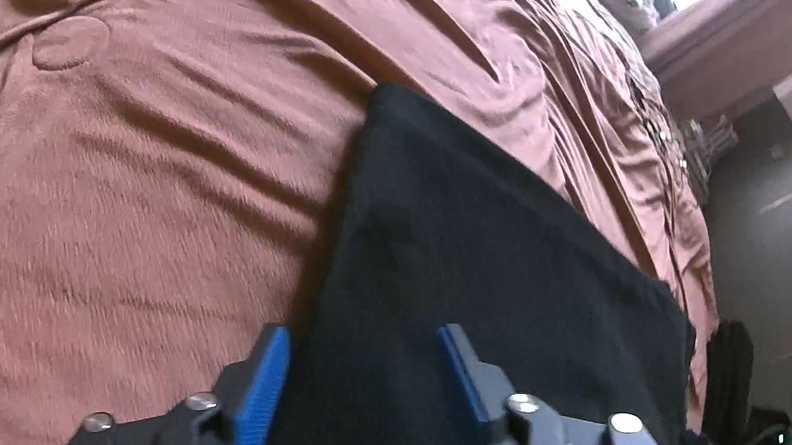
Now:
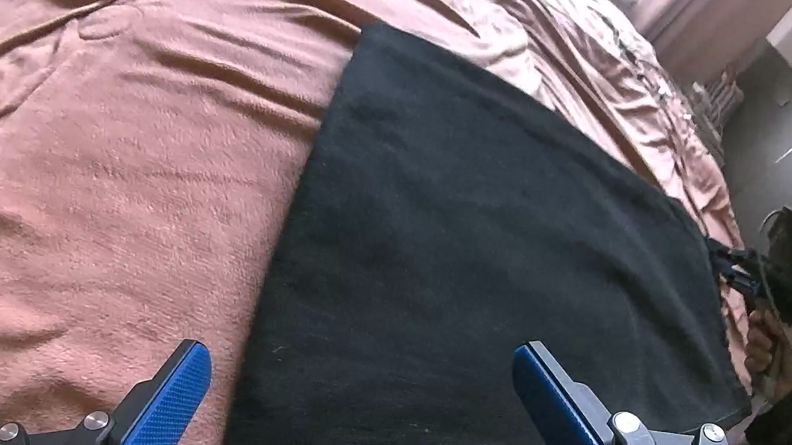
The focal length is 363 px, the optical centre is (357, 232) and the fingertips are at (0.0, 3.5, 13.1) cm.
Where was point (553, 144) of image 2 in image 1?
[561, 243]
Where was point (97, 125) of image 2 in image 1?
[50, 219]
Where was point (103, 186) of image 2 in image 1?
[64, 314]
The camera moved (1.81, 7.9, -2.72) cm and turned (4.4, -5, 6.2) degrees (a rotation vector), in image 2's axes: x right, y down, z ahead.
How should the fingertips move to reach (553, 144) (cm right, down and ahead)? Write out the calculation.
In image 1: (561, 243)
Lens distortion: too large to triangulate
Depth ≈ 23.7 cm
Right of the camera ≈ 14.6 cm
Down from the camera ≈ -6.6 cm
Offset = (right, down, depth) - fingertips = (14.6, -6.6, 23.7) - (0.0, 3.5, 13.1) = (14.6, -10.1, 10.6) cm
Between the fingers? no
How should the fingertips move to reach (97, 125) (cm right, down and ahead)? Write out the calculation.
In image 1: (50, 219)
Lens distortion: too large to triangulate
Depth ≈ 16.0 cm
Right of the camera ≈ -14.7 cm
Down from the camera ≈ -6.1 cm
Offset = (right, down, depth) - fingertips = (-14.7, -6.1, 16.0) - (0.0, 3.5, 13.1) = (-14.7, -9.6, 2.9) cm
Between the fingers? no
